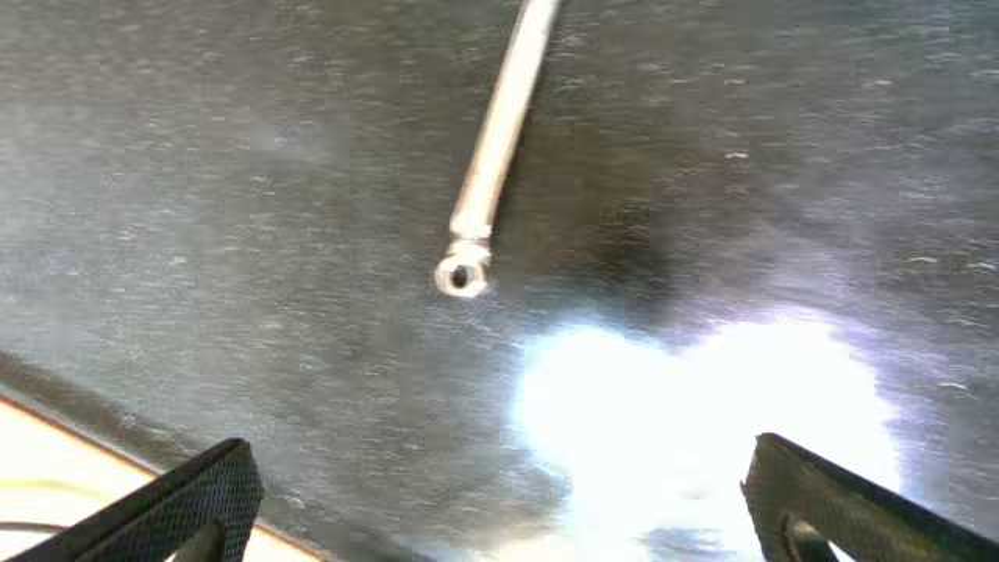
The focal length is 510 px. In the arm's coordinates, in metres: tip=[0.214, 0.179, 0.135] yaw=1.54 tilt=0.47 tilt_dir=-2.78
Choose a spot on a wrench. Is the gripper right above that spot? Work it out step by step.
Wrench: pixel (459, 275)
Where the gripper would land: (562, 358)
Gap right in the picture ~ -0.045 m
Gap up in the picture ~ 0.035 m
Picture right, in the arm's axes = (cos(yaw), sin(yaw)) = (cos(1.54), sin(1.54)) = (0.031, 1.000)
Picture up, in the arm's axes = (-sin(yaw), cos(yaw)) = (-1.000, 0.031)
Move = gap right * picture right + gap up * picture up = -0.045 * (0.031, 1.000) + 0.035 * (-1.000, 0.031) = (-0.036, -0.044) m
Goal = tip + move = (0.214, 0.179) + (-0.036, -0.044) = (0.178, 0.135) m
Distance to move = sqrt((-0.036)**2 + (-0.044)**2) = 0.057 m
Lined up (within 0.02 m)? 0.057 >= 0.02, so no
